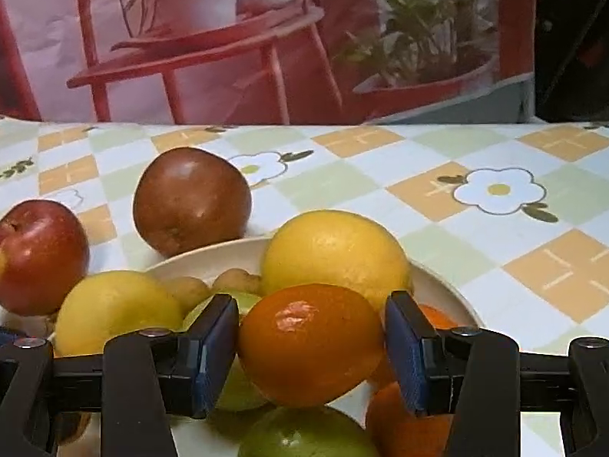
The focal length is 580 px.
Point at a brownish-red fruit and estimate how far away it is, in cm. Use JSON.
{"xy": [190, 198], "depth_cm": 29.7}
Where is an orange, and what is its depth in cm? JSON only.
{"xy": [309, 340], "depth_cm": 12.8}
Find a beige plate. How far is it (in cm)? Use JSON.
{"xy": [212, 441], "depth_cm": 20.3}
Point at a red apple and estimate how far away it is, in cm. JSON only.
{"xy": [32, 257], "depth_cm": 26.9}
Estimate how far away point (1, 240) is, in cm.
27.1
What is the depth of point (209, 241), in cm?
30.0
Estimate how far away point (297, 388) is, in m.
0.129
